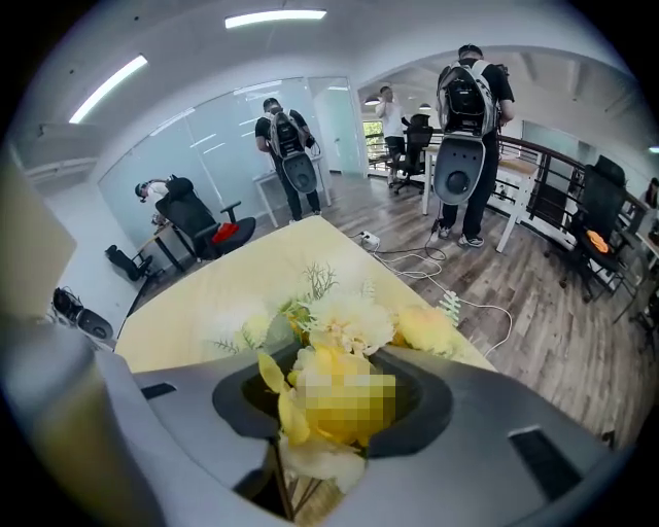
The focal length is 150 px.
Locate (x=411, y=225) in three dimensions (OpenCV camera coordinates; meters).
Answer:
(0.912, -0.459, 1.682)

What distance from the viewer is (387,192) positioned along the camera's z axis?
8.432 feet

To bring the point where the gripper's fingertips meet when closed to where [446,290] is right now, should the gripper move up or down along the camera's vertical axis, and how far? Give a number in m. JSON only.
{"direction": "down", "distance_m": 0.134}

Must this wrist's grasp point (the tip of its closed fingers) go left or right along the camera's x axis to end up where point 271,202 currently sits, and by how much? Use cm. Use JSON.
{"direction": "left", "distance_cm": 129.9}

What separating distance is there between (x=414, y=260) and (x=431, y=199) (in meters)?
1.531

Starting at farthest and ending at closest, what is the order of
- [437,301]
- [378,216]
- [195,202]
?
[378,216], [195,202], [437,301]

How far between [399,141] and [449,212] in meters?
1.921

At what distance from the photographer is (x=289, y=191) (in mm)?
1880

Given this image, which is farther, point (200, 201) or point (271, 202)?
point (271, 202)

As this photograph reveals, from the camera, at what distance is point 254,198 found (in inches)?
113.67

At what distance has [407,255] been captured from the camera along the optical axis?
134.7cm

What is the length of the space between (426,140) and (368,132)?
2115 mm

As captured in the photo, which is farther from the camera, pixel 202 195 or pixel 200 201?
pixel 202 195

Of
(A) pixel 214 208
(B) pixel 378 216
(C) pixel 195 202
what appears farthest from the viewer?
(A) pixel 214 208

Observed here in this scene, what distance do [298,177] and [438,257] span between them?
1.695m

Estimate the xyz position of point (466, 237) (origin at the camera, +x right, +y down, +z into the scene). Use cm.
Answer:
(130.0, -27.3, 123.4)

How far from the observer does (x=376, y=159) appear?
3.669 m

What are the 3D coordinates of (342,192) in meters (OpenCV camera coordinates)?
(0.190, -1.475, 3.012)

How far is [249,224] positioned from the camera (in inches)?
56.77

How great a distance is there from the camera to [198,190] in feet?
7.439

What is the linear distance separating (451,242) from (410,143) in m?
1.802

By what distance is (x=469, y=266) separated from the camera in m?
1.095

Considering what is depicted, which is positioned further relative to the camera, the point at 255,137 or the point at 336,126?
the point at 336,126

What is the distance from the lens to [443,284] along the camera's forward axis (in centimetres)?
103.9

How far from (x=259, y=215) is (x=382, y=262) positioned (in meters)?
2.886

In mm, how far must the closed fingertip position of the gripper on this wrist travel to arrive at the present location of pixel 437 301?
1139

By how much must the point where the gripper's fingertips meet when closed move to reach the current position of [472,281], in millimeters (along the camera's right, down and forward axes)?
(1098, 74, 879)
